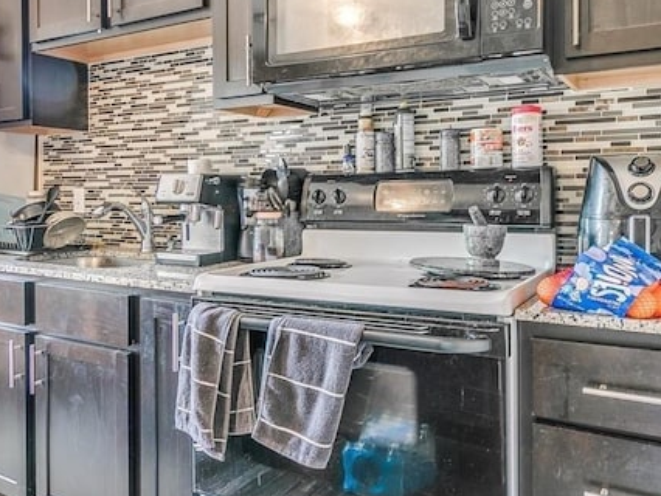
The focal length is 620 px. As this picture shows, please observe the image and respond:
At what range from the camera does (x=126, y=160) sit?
2.66 metres

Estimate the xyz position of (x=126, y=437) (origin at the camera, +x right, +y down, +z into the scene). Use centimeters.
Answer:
(-59, 55, 178)

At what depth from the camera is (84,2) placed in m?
2.24

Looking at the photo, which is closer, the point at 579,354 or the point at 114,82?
the point at 579,354

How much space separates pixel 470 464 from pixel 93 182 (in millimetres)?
2107

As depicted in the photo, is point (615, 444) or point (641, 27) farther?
point (641, 27)

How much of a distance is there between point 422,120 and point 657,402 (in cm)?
110

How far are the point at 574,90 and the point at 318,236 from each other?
2.83 ft

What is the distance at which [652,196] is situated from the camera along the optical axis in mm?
1536

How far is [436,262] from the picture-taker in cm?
173

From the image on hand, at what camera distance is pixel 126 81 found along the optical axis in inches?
104

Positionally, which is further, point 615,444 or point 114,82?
point 114,82

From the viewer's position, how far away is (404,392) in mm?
1402

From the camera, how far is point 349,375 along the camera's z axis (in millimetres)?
1373

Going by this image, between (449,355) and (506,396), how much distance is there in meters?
0.13

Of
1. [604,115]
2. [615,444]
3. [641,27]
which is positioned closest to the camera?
[615,444]

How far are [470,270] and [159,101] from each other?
1.57 metres

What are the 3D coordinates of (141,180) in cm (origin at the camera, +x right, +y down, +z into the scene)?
(-81, -29, 261)

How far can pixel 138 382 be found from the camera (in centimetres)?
177

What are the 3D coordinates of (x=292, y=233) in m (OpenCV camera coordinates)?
(-0.13, -0.05, 2.08)

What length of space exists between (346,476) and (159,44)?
1837 mm

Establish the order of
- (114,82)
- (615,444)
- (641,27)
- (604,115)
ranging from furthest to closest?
(114,82) > (604,115) > (641,27) > (615,444)

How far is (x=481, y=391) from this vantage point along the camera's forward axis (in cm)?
132
